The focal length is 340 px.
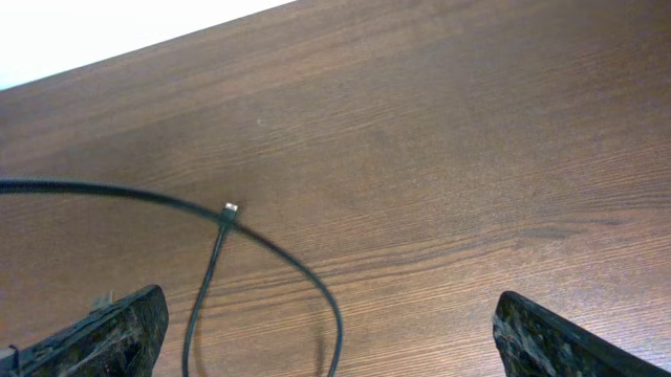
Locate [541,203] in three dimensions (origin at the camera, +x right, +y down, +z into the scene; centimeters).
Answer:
(21.1, 1.7, 34.2)

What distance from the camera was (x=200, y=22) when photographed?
509mm

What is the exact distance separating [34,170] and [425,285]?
0.540 m

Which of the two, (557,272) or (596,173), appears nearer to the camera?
(557,272)

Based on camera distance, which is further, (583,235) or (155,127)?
(155,127)

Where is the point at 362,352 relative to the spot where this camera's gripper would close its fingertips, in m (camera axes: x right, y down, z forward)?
(0.028, 0.122, 0.226)

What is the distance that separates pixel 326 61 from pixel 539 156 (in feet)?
0.925

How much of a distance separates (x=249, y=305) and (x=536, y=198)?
12.44 inches

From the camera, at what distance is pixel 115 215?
1.385 feet

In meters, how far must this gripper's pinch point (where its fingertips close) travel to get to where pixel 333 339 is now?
0.261

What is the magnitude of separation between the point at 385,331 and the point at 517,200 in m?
0.188

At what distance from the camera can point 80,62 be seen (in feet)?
1.729

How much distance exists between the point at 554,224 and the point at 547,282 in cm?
5.7

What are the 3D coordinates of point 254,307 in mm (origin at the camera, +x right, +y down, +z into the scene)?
(-82, 126, 353)

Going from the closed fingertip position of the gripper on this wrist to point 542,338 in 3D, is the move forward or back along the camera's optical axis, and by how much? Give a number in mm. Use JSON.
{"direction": "back", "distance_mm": 20}

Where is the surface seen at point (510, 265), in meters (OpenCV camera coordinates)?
(0.171, 0.076, 0.327)

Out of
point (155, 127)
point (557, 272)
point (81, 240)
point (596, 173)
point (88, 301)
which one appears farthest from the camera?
point (155, 127)

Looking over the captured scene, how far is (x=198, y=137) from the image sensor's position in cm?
44.4

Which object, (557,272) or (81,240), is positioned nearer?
(557,272)

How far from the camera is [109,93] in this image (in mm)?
501

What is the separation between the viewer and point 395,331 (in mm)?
323

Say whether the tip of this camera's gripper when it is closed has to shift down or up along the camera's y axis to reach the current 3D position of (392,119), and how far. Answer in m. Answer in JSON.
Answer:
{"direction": "up", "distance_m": 0.114}

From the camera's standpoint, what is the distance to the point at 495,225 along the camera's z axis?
1.123 feet

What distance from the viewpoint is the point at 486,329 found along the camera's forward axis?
0.311 meters

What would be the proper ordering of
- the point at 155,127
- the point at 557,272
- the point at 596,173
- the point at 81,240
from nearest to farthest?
the point at 557,272 < the point at 596,173 < the point at 81,240 < the point at 155,127

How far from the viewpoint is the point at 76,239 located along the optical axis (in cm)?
41.9

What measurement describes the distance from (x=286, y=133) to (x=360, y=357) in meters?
0.263
